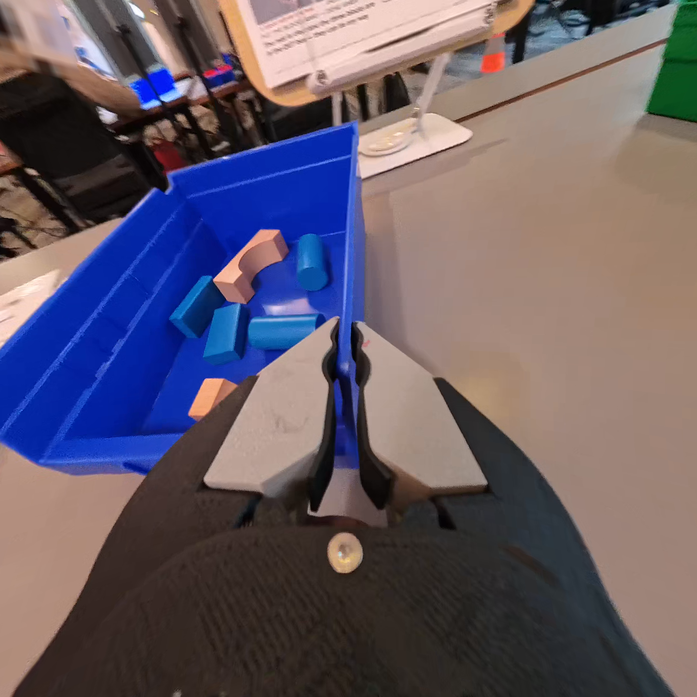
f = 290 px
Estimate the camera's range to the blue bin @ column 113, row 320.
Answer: 23.0 cm
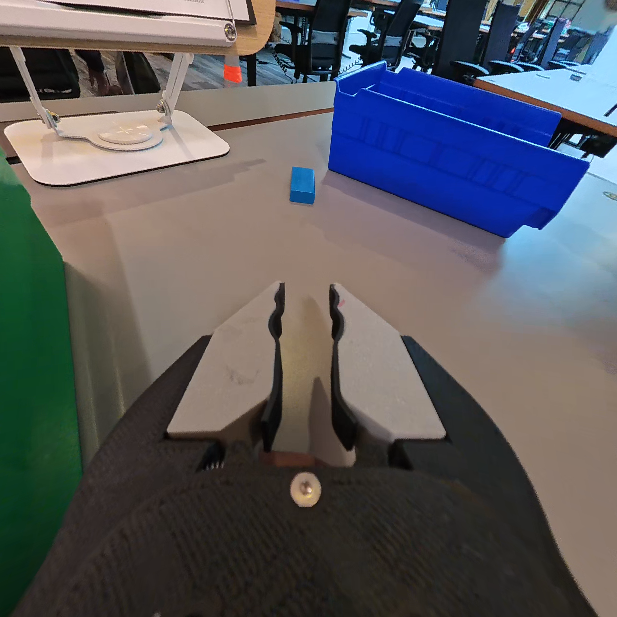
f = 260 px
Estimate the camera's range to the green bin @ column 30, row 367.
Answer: 11.4 cm
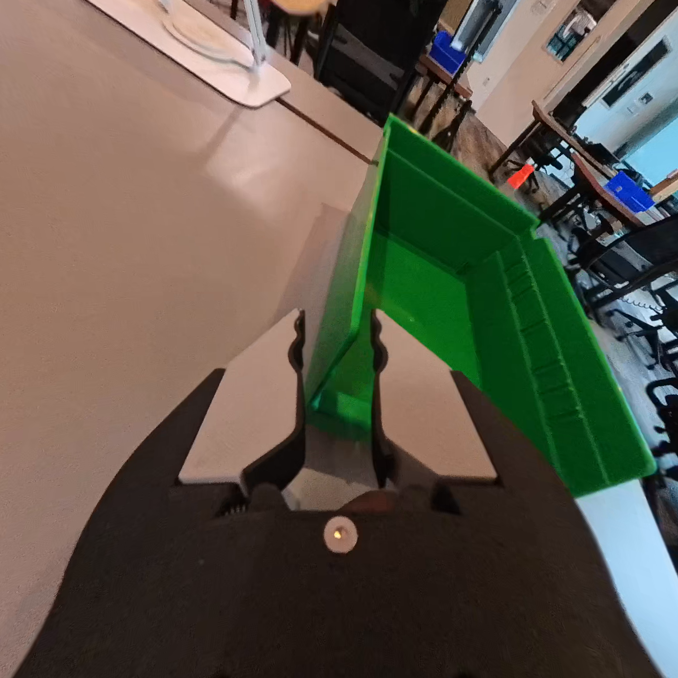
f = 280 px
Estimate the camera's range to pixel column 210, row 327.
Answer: 19.8 cm
